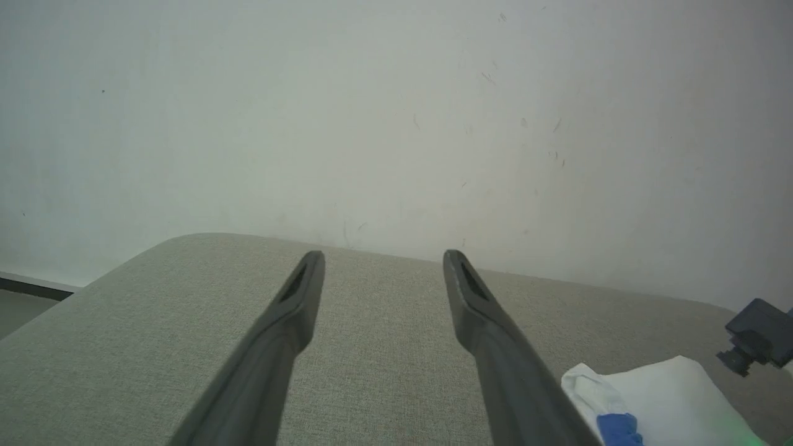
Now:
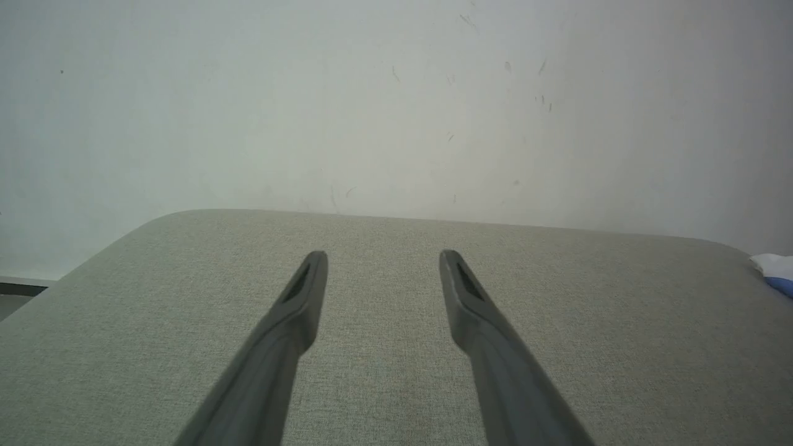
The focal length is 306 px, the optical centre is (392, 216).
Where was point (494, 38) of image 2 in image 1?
[512, 95]
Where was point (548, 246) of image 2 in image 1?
[554, 304]
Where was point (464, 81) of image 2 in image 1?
[480, 132]
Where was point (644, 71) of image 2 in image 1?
[656, 135]
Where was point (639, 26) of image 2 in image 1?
[653, 93]
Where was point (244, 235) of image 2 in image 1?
[256, 266]
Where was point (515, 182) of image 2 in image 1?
[524, 231]
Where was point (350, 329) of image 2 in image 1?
[353, 379]
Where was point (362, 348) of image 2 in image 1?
[362, 400]
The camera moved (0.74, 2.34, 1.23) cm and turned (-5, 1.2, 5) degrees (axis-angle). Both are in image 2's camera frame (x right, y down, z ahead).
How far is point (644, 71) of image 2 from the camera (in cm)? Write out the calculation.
Same point in image 1: (656, 135)
Lens distortion: too large to triangulate
Estimated depth ≈ 53.4 cm
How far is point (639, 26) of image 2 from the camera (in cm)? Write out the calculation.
Same point in image 1: (653, 93)
Lens distortion: too large to triangulate
Estimated depth ≈ 50.1 cm
